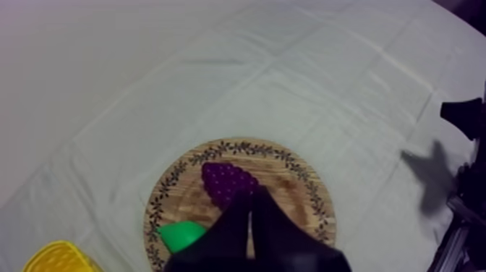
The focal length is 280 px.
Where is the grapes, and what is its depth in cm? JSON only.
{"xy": [226, 182], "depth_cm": 44.2}
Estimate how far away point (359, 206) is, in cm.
46.0
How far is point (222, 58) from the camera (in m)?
0.647
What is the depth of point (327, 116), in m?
0.556
